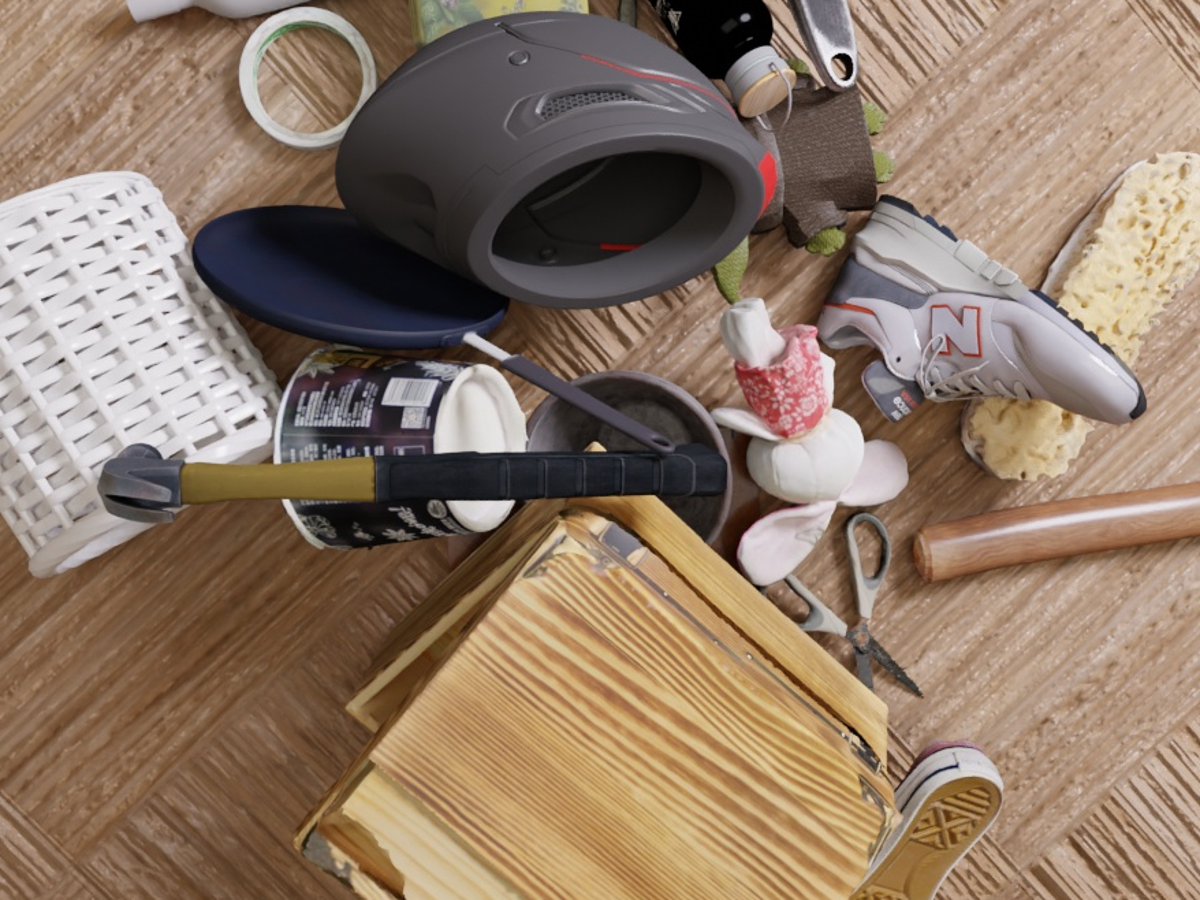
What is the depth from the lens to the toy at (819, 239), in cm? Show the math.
Opposite edges: (861, 96), (733, 302)
True size across the view ≈ 16.9 cm
Size in pixels = sqrt((861 - 733)^2 + (302 - 96)^2) = 243 px
Focal length ≈ 1250 px
Depth = focal length * true size / size in pixels = 1250 * 16.9 / 243 = 86.9 cm
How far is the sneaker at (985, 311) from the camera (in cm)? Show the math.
Opposite edges: (857, 232), (1129, 422)
True size across the view ≈ 22.8 cm
Size in pixels = sqrt((1129 - 857)^2 + (422 - 232)^2) = 332 px
Depth = focal length * true size / size in pixels = 1250 * 22.8 / 332 = 85.8 cm
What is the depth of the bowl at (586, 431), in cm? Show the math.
Opposite edges: (544, 398), (736, 498)
True size across the view ≈ 14.7 cm
Size in pixels = sqrt((736 - 544)^2 + (498 - 398)^2) = 216 px
Depth = focal length * true size / size in pixels = 1250 * 14.7 / 216 = 85.1 cm
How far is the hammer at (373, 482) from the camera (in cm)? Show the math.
Opposite edges: (98, 482), (726, 482)
True size across the view ≈ 34.0 cm
Size in pixels = 726 - 98 = 628 px
Depth = focal length * true size / size in pixels = 1250 * 34.0 / 628 = 67.7 cm
